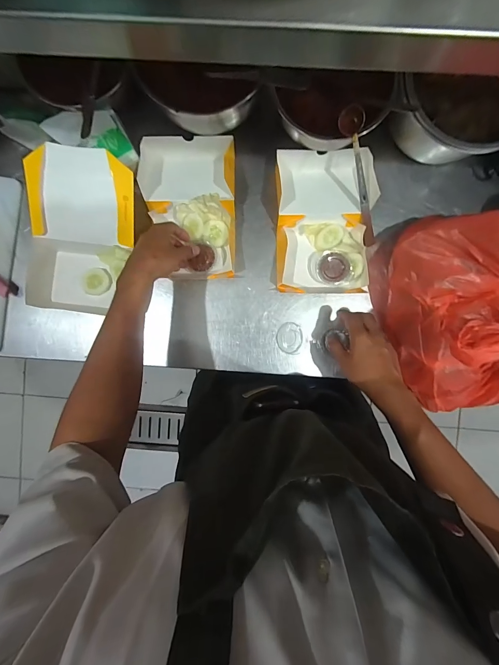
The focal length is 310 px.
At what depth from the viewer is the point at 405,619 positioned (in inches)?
7.06

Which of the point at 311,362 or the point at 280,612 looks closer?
the point at 280,612

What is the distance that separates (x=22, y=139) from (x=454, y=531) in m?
0.83

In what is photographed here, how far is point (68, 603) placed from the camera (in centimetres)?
19.1

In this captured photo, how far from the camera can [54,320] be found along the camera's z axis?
59.5cm

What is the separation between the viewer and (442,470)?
38.3cm

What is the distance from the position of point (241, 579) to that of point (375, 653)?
75mm

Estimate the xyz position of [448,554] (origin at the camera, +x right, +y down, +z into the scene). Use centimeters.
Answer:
(12.3, 13.7, 20.1)

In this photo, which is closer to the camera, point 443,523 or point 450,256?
point 443,523

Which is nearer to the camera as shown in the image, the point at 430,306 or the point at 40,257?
the point at 430,306

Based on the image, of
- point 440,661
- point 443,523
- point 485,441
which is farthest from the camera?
point 485,441

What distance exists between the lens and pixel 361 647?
16.5cm

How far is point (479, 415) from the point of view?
1.64 m

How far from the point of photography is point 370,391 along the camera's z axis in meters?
0.44

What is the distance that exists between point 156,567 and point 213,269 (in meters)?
0.45

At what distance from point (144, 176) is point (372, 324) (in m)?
0.46

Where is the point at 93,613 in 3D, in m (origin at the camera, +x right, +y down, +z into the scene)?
(-0.088, 0.157, 0.182)

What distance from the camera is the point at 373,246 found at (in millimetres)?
582

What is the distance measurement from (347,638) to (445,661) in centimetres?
4.6

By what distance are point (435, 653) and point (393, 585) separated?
3.3 centimetres

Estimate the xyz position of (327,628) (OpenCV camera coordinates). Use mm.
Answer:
(42, 157, 174)

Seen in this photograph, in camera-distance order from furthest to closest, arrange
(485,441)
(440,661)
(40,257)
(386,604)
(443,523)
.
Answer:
(485,441), (40,257), (443,523), (386,604), (440,661)

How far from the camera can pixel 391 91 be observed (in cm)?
45.7
